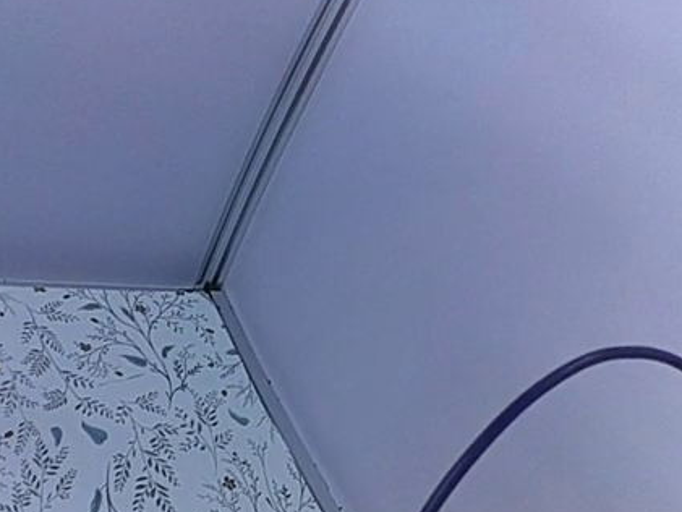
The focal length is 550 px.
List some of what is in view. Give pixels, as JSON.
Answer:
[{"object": "held strand", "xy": [580, 363]}]

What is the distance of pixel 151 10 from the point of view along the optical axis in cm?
53.8

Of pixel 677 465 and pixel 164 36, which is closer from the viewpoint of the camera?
pixel 677 465

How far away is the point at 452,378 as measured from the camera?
1.555 feet

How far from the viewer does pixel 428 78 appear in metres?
0.52

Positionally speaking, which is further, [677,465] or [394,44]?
[394,44]

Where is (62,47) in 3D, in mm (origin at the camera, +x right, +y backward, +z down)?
(-300, -515, -224)

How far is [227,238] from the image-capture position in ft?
2.53

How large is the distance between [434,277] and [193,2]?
0.40 m

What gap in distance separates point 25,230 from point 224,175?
10.76 inches

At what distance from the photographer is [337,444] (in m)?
0.59

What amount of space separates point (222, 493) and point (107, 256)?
36.8 centimetres

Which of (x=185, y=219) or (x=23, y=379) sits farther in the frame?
(x=185, y=219)

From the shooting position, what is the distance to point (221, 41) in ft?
1.97

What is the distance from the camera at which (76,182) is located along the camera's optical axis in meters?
0.62

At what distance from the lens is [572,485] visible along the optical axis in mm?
370

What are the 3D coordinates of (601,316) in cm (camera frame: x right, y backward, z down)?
(18.9, -36.9, 4.3)

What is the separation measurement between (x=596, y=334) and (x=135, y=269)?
1.994 feet
